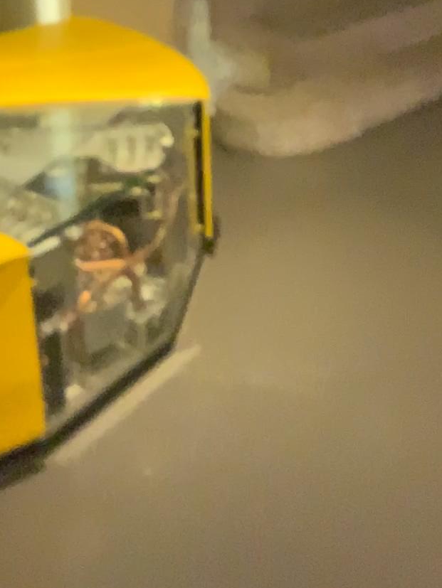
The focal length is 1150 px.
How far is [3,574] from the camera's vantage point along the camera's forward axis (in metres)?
2.11

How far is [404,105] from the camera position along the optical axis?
4.30m

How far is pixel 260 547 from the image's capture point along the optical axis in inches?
84.9

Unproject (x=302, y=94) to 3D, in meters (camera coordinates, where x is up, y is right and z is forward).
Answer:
(0.73, 0.30, 4.16)

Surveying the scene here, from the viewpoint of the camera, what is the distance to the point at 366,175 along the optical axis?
3.77m

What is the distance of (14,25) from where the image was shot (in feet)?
12.9

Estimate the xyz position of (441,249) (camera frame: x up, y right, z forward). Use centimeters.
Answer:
(13, 63, 326)

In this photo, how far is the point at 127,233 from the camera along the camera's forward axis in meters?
2.78

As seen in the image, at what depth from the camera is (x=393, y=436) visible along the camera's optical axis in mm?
2454

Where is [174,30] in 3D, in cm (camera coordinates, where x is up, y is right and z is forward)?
(95, -17, 409)

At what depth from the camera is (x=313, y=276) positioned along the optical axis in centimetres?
313

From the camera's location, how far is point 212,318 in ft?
9.63
